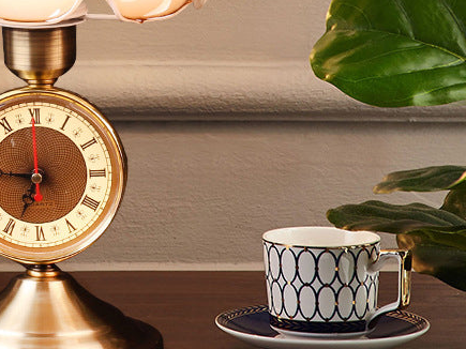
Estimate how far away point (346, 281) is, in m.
1.825
